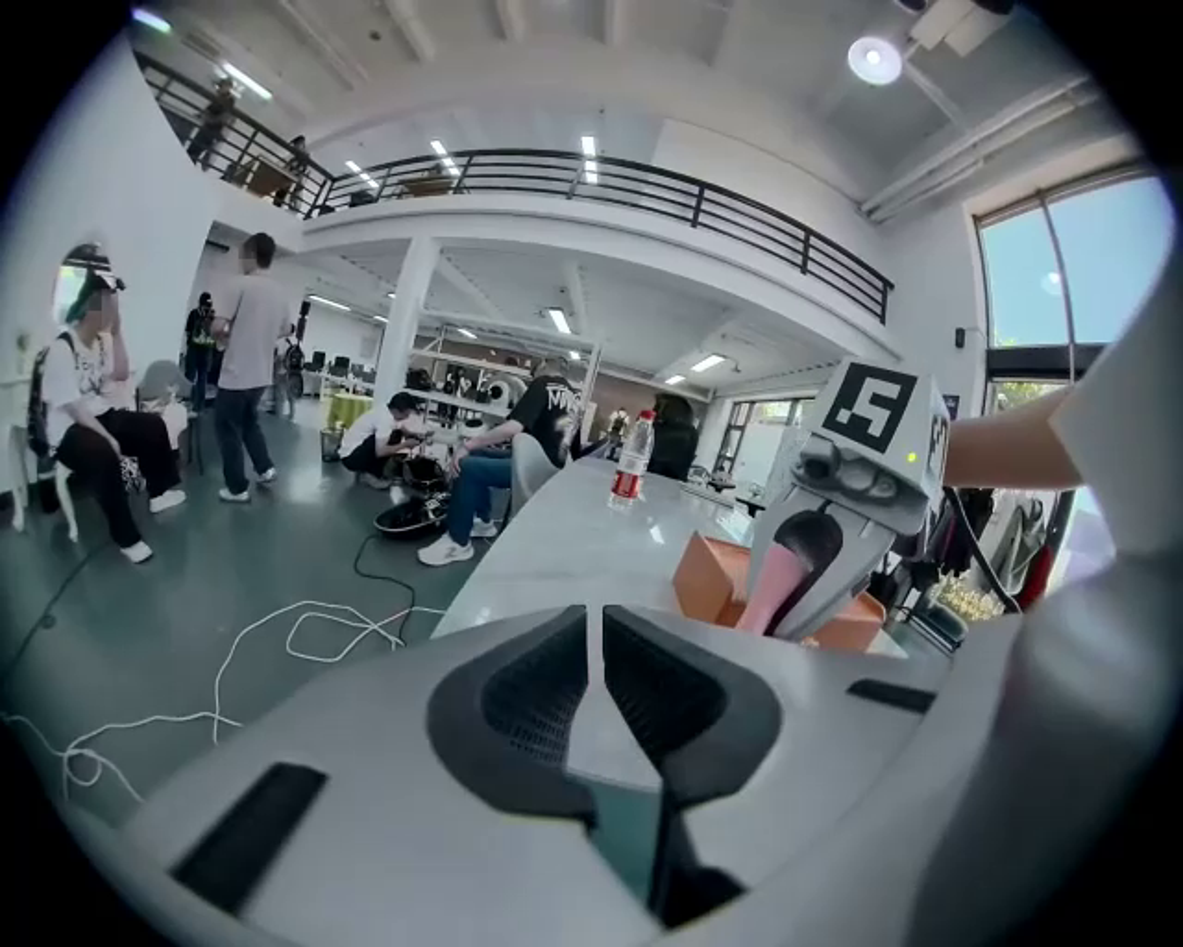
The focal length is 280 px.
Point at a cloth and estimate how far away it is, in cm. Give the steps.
Location: (548, 409)
Opposite edges: (527, 390), (573, 435)
Size in the image = sqrt((573 - 527)^2 + (435 - 390)^2) = 64 px
Physical size ≈ 33.8 cm
Depth = focal length * physical size / size in the image = 280 * 33.8 / 64 = 147.9 cm
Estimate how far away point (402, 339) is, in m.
2.38
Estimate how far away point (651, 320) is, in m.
4.01
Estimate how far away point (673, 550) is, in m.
0.48
